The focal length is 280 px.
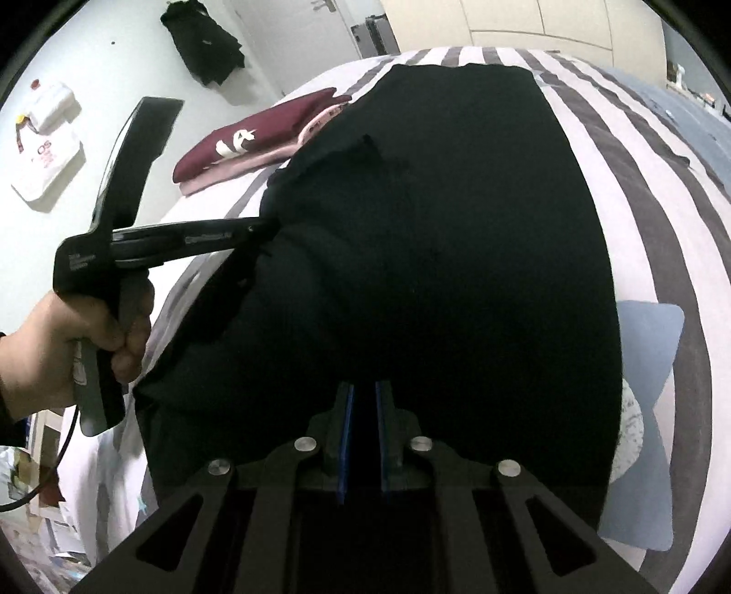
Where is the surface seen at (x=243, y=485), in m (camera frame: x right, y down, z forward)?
(-0.036, 0.050, 0.066)

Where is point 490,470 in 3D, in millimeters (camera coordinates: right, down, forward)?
(38, 48, 71)

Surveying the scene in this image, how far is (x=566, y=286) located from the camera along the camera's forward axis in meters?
0.123

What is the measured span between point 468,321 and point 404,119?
0.251m

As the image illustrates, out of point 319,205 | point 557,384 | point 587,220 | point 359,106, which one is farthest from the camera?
point 359,106

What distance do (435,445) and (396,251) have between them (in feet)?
0.373

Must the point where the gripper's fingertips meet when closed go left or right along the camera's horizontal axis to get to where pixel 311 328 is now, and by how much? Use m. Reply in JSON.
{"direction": "left", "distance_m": 0.030}

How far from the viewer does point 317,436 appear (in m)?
0.088

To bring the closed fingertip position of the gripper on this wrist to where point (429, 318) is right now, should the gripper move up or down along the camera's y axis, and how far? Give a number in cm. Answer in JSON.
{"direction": "up", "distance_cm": 3.4}

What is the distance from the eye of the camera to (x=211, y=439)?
130 millimetres

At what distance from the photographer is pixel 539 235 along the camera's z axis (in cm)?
14.2

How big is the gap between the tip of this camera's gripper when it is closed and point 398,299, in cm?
5.0

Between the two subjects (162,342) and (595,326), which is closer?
(595,326)

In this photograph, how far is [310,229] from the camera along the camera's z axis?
0.191 metres

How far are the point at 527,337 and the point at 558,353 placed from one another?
0.060 ft

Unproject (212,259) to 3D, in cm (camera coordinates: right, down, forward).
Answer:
(-15.3, -5.4, 24.9)

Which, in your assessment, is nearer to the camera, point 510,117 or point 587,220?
point 587,220

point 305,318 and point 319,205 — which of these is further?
point 319,205

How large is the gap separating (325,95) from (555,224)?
1.332ft

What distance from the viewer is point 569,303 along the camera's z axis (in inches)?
4.66

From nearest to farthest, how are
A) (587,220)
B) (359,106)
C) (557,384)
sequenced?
1. (557,384)
2. (587,220)
3. (359,106)

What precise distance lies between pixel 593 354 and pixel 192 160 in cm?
57.4

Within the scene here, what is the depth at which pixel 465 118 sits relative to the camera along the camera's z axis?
0.759 ft

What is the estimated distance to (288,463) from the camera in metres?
0.073

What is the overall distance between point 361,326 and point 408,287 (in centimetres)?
3.3

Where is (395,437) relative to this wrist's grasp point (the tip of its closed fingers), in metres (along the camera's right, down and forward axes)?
(0.008, 0.003, -0.045)

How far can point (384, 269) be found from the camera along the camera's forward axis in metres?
0.158
